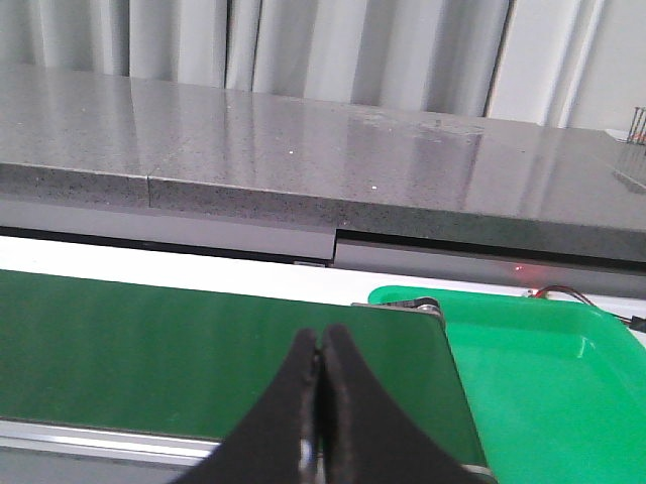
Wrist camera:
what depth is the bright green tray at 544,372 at 472 millimeters
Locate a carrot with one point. carrot not found
